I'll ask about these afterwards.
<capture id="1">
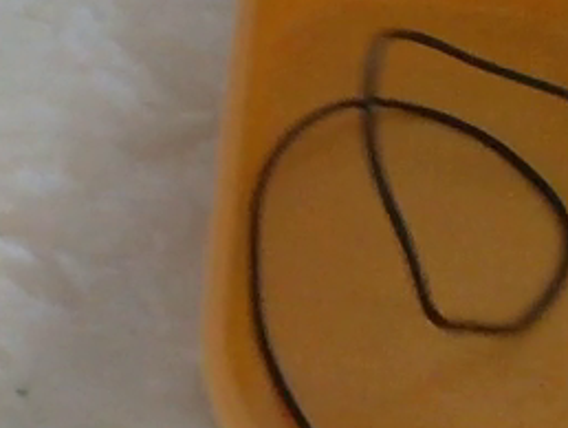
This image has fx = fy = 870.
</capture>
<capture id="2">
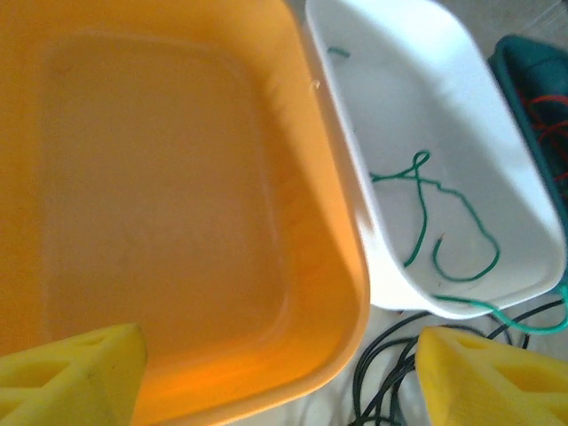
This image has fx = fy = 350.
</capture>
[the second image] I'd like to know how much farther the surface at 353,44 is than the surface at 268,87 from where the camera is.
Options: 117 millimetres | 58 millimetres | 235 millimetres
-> 58 millimetres
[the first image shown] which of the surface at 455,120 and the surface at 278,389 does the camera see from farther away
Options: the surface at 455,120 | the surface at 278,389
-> the surface at 455,120
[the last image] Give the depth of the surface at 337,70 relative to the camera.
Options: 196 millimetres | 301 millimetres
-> 301 millimetres
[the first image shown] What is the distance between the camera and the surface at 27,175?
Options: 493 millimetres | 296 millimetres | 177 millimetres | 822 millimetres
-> 296 millimetres
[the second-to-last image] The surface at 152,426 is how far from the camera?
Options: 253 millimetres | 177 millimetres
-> 253 millimetres
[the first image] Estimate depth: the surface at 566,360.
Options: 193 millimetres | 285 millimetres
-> 285 millimetres
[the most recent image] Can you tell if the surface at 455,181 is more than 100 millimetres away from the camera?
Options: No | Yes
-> Yes
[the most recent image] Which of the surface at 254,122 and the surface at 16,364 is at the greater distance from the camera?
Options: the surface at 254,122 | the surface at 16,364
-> the surface at 254,122
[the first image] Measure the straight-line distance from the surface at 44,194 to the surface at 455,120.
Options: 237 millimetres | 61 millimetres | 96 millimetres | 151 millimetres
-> 151 millimetres
